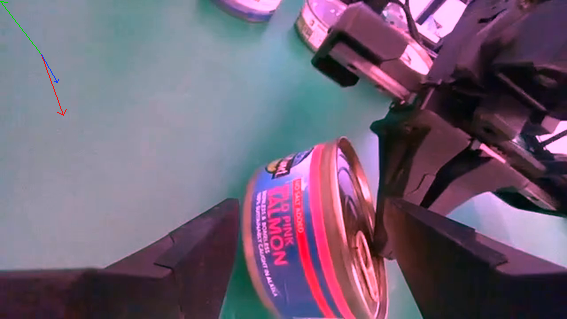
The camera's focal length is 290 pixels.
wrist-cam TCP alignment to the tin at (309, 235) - 0.3 cm left and 1.1 cm down.
